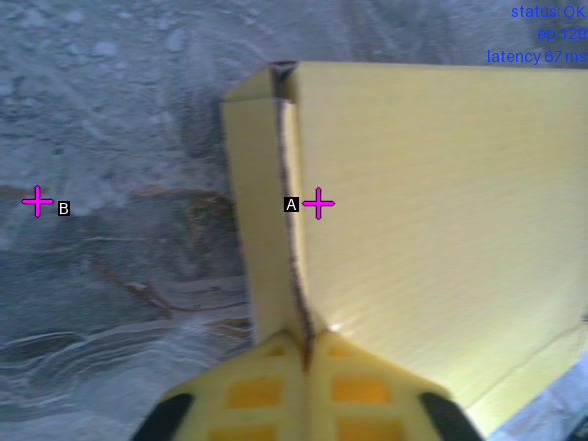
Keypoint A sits 8.1 cm from the camera.
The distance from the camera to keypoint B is 7.7 cm.
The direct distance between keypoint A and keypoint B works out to 6.1 cm.
